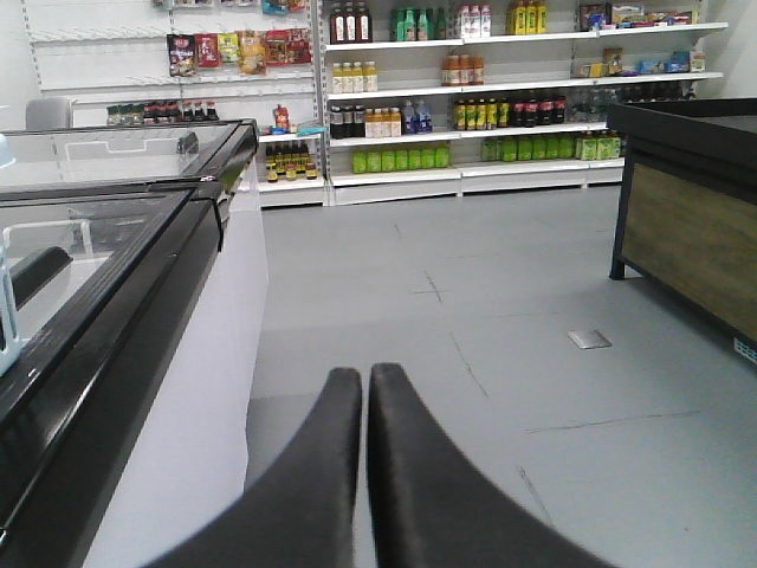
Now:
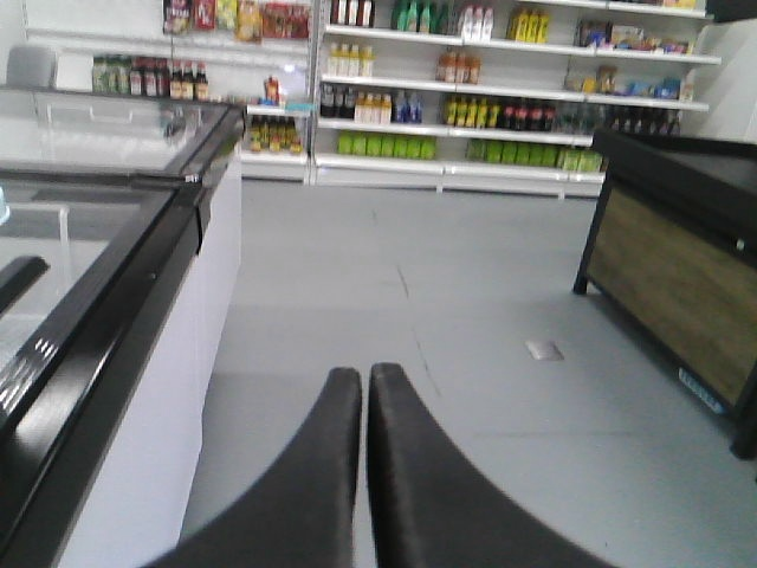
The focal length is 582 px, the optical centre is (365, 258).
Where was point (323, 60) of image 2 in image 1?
[328, 81]
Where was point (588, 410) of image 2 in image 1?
[642, 389]
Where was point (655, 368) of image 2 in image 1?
[707, 340]
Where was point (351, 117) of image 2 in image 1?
[362, 134]
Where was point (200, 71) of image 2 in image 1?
[210, 108]
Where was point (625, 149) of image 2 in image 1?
[644, 120]
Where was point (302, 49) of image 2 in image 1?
[306, 73]
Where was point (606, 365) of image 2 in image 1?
[654, 343]
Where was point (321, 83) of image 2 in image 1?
[328, 104]
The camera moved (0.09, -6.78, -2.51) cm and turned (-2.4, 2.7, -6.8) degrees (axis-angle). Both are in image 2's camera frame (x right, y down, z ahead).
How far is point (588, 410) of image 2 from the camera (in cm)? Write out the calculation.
In image 1: (642, 389)
Lens distortion: small
Without the rotation = (642, 389) rotated by (2.4, -2.7, 6.8) degrees = (591, 391)
Shift in y = 391 - 410 = -19 px
Pixels from centre = 391 - 258 = 133 px
Depth = (focal length * move down - pixels from centre * move ahead) / shift = (582 * (-6.78) - 133 * (-2.51)) / (-19) = (-3945.96 - (-333.83)) / (-19) = -3612.13 / (-19) = 190.1 cm
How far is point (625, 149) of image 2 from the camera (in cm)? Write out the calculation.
In image 1: (644, 120)
Lens distortion: small
Without the rotation = (644, 120) rotated by (2.4, -2.7, 6.8) degrees = (629, 130)
Shift in y = 130 - 149 = -19 px
Pixels from centre = 130 - 258 = -128 px
Depth = (focal length * move down - pixels from centre * move ahead) / shift = (582 * (-6.78) - (-128) * (-2.51)) / (-19) = (-3945.96 - 321.28) / (-19) = -4267.24 / (-19) = 224.6 cm
